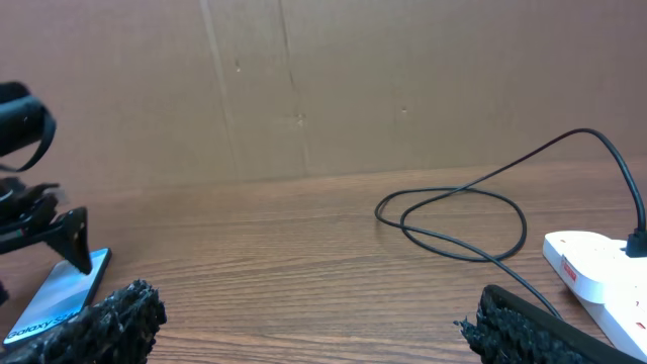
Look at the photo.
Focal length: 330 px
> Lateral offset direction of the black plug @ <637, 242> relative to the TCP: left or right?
right
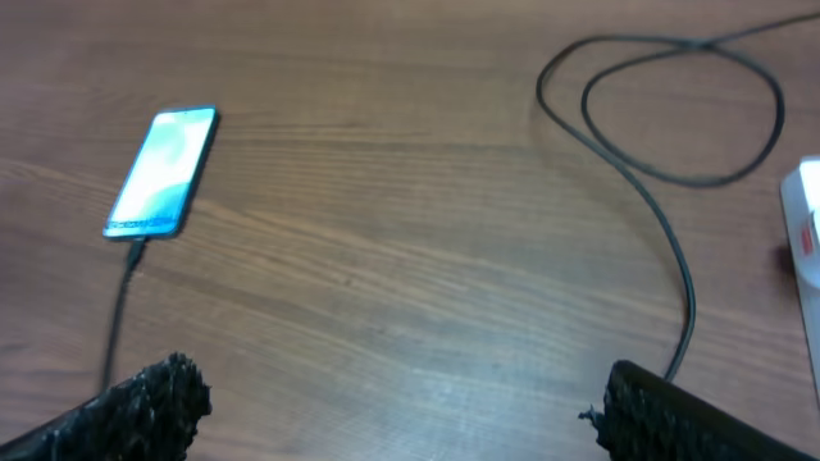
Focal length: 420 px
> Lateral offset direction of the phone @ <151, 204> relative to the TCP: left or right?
left
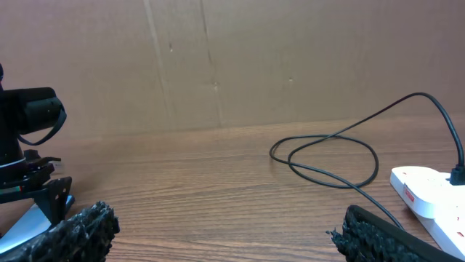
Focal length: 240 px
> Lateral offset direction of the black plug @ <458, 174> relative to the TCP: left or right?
right
